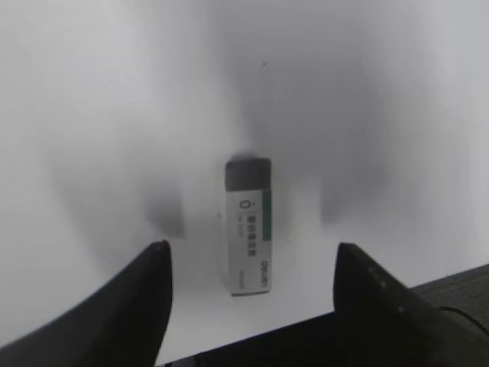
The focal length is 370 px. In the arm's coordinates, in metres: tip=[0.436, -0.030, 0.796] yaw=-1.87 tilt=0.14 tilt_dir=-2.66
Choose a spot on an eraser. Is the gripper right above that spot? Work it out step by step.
Eraser: pixel (248, 225)
Where the gripper would land: (247, 247)
Offset right in the image ≈ 0.000 m
Offset up in the image ≈ 0.009 m
Image right, in the arm's axes = (cos(yaw), sin(yaw)) = (cos(-1.87), sin(-1.87)) = (-0.295, -0.956)
Image up, in the arm's axes = (-sin(yaw), cos(yaw)) = (0.956, -0.295)
Move = offset right · image right + offset up · image up = 0.000 · (-0.295, -0.956) + 0.009 · (0.956, -0.295) = (0.009, -0.003) m
New position = tip + move = (0.436, -0.030) + (0.009, -0.003) = (0.445, -0.033) m
Distance to move = √(0.009² + (-0.003)²) = 0.009 m
Lined up (within 0.02 m)? 0.009 < 0.02, so yes
